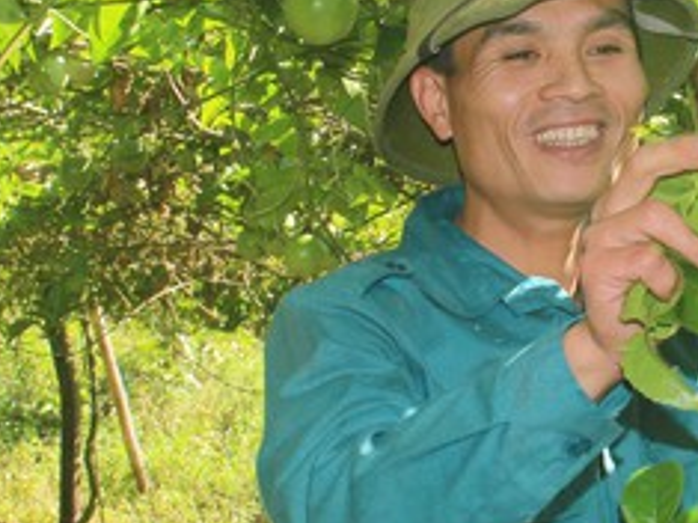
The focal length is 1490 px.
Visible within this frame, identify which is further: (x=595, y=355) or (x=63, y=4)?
(x=63, y=4)

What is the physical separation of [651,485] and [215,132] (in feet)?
7.56

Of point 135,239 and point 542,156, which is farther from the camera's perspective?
point 135,239

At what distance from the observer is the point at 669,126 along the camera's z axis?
2481mm

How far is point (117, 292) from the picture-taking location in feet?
18.1

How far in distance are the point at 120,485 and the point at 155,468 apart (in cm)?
57

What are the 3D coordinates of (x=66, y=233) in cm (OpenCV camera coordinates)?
(-96, -10, 532)

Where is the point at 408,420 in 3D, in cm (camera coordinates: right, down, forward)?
(5, 12, 117)

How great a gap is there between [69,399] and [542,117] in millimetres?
8088

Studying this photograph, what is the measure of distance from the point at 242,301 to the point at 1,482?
672cm

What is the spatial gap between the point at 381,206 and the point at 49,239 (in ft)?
8.38

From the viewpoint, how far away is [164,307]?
6344 millimetres

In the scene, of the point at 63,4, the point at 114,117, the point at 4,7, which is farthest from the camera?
the point at 114,117

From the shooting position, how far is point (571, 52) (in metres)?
1.65

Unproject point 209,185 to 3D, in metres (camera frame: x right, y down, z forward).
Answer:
(-0.33, -0.18, 3.68)

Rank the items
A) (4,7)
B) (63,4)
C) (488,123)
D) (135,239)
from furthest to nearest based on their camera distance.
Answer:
(135,239) → (63,4) → (488,123) → (4,7)

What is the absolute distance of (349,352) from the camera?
56.6 inches

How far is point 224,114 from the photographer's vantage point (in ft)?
9.34

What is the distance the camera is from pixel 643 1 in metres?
1.77

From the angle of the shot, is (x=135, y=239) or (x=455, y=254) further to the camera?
(x=135, y=239)

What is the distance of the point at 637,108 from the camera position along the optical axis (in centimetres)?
168

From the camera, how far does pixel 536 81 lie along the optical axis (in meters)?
1.66

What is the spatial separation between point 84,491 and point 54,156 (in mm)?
7141
